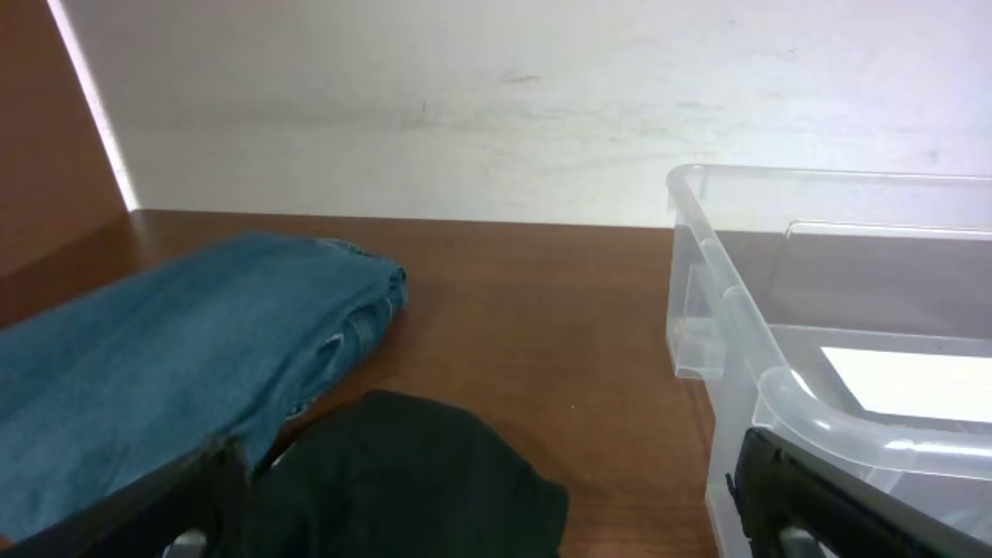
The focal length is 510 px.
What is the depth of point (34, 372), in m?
0.304
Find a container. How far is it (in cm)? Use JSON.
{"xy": [828, 332], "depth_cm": 41.1}
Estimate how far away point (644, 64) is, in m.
0.527
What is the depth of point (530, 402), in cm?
35.4
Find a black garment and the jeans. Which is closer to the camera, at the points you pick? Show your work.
Black garment: pixel (397, 482), depth: about 24.9 cm
Jeans: pixel (177, 361), depth: about 29.9 cm
Comparison: 24.9 < 29.9
Answer: black garment
